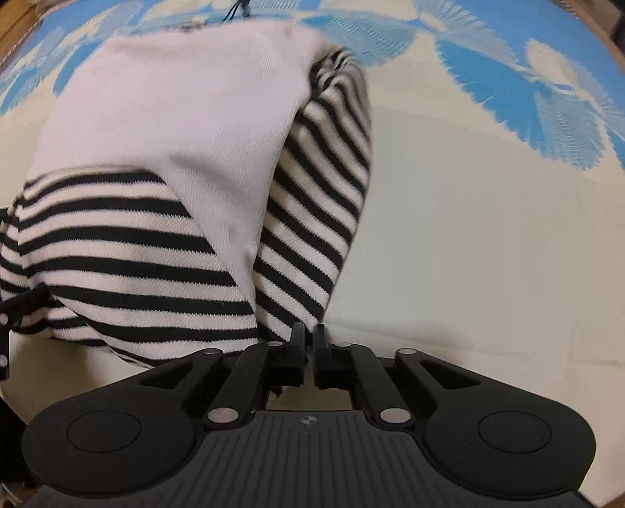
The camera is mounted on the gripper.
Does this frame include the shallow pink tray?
No

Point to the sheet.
(488,235)

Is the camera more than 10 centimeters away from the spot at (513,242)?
Yes

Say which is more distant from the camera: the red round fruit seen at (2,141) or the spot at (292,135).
Can't see any red round fruit

